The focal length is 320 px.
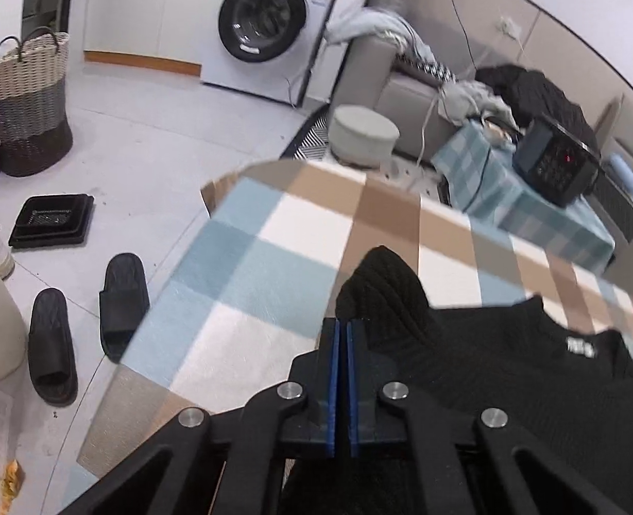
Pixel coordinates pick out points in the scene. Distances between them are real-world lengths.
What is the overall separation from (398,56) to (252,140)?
2.509ft

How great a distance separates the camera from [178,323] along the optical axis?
17.2cm

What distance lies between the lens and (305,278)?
22.2 centimetres

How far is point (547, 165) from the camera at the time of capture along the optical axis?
735mm

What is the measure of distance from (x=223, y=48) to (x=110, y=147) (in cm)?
82.9

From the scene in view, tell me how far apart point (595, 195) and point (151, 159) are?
9.394ft

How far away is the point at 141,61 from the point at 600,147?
11.162ft

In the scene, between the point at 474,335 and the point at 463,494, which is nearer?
the point at 463,494

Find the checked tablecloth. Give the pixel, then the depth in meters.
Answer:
(269, 251), 0.231 meters

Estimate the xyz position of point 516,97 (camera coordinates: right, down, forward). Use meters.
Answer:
(0.945, -0.764, 1.161)

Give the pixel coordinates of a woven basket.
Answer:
(27, 97)

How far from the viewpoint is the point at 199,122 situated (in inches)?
49.99

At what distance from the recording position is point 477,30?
146.3 cm

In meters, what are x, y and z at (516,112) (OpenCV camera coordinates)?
(0.921, -0.673, 1.155)

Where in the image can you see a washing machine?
(269, 19)

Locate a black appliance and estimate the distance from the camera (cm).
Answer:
[558, 164], 71.3 cm

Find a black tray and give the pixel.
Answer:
(53, 220)

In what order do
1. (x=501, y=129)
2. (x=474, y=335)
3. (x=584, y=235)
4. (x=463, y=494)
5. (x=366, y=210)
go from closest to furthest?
(x=463, y=494) → (x=474, y=335) → (x=366, y=210) → (x=584, y=235) → (x=501, y=129)

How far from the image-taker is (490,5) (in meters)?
1.325

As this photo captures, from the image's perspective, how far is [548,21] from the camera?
1.260 m

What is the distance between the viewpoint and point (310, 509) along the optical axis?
11.0cm

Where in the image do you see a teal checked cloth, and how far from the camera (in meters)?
(522, 200), 0.786 meters

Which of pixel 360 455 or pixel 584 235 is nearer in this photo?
pixel 360 455
